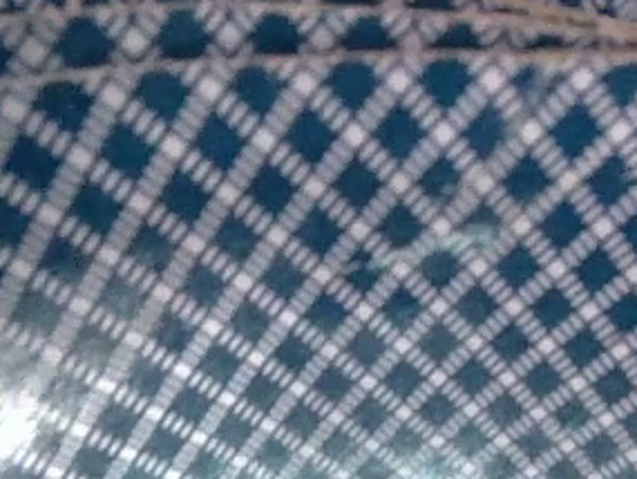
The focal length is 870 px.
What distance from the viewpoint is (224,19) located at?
51mm

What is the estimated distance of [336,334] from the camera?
5.6cm

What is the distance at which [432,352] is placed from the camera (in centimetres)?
5.6

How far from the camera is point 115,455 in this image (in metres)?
0.062

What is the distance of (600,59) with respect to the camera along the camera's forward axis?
0.048 m

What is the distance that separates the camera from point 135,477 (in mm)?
62

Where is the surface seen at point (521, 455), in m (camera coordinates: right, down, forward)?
(0.014, 0.014, 0.059)

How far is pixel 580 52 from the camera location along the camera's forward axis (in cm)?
4.8

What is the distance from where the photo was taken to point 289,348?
0.057m

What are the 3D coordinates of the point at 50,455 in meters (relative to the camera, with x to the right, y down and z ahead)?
(-0.018, 0.014, 0.062)

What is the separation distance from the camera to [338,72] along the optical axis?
0.165 feet

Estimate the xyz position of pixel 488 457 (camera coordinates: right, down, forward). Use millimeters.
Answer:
(12, 15, 59)

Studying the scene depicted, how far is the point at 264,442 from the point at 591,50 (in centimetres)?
3.3
